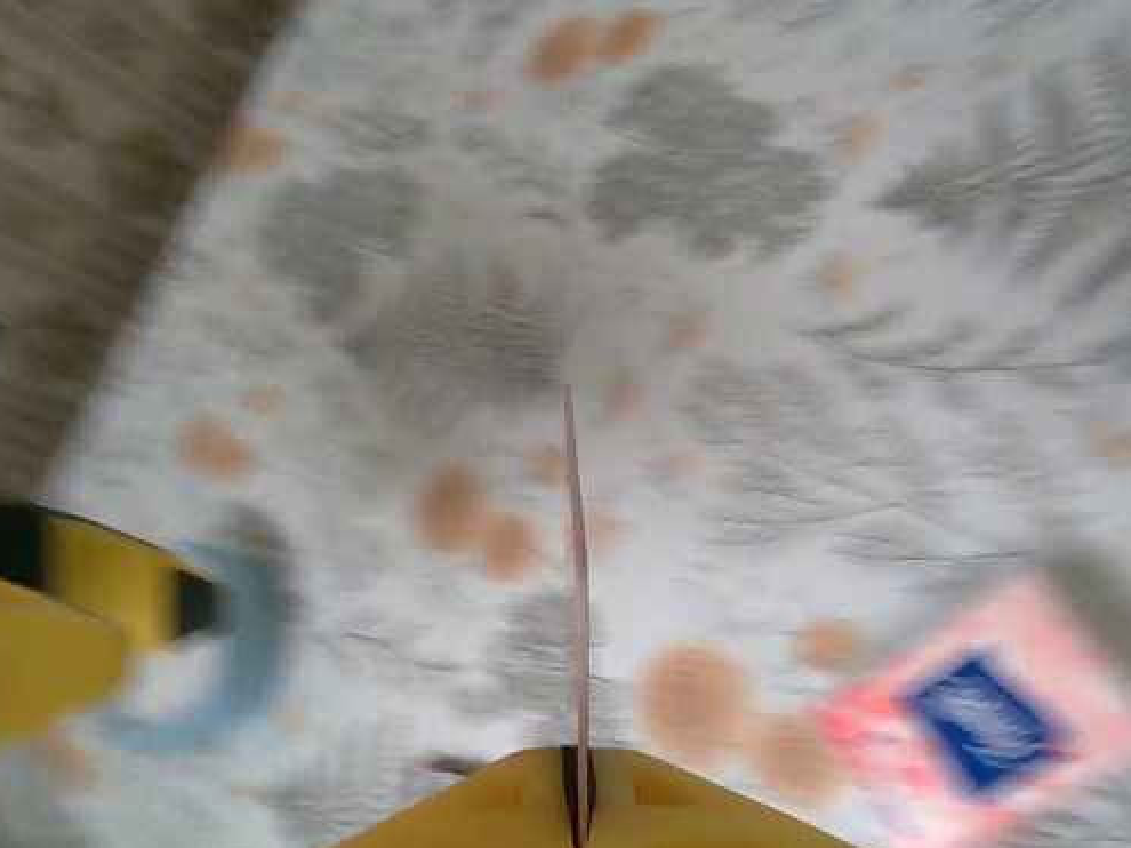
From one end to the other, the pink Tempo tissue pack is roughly seven centimetres.
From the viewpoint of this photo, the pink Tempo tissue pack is twenty-three centimetres away.
